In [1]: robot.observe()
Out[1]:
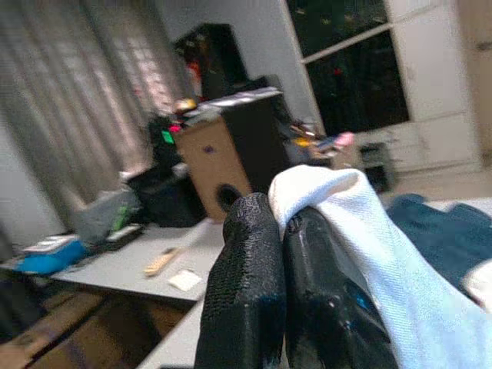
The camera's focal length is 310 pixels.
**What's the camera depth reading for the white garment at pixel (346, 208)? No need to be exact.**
9 centimetres

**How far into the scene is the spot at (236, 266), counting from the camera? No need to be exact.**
6 centimetres

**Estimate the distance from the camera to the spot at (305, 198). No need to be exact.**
8 centimetres

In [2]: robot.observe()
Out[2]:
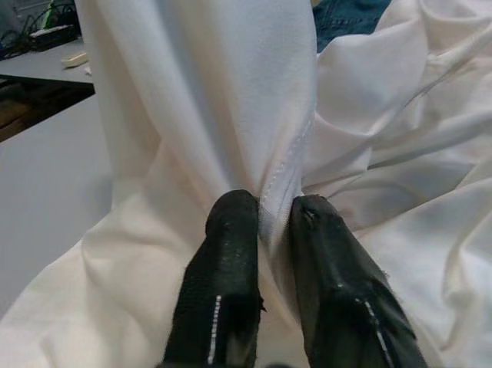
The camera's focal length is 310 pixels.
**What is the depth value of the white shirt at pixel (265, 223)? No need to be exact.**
9 centimetres

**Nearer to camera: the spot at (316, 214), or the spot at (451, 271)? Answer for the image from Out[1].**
the spot at (316, 214)

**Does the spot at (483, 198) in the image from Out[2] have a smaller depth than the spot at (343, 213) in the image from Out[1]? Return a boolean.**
false

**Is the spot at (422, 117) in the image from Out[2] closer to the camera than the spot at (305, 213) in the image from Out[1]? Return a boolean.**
false

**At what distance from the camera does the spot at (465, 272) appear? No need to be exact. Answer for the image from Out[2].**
13 centimetres

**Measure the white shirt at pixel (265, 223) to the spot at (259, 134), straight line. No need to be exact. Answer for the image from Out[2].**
3 centimetres

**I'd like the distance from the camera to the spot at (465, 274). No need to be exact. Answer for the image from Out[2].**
13 centimetres

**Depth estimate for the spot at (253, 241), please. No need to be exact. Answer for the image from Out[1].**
7 centimetres

